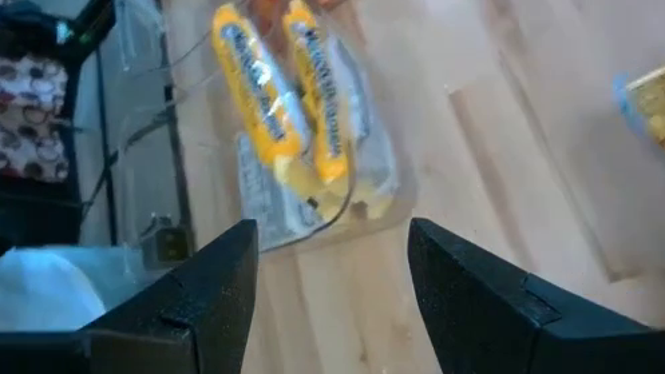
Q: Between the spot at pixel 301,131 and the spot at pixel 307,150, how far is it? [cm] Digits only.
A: 1.2
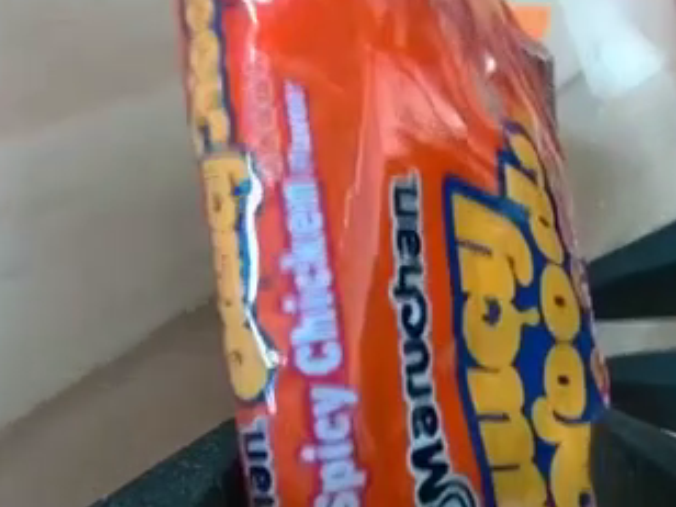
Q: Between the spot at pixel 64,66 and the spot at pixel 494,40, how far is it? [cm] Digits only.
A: 7.1
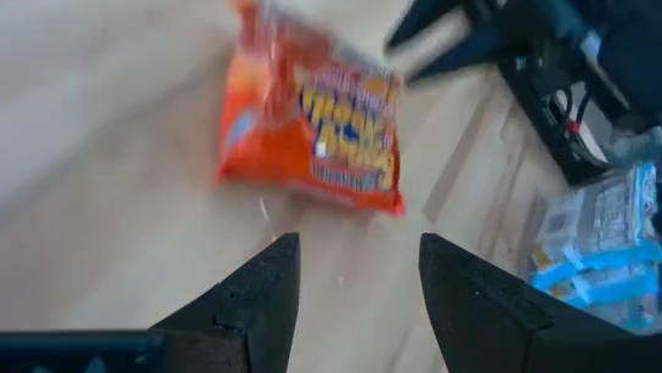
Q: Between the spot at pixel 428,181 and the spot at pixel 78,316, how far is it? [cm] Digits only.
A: 27.4
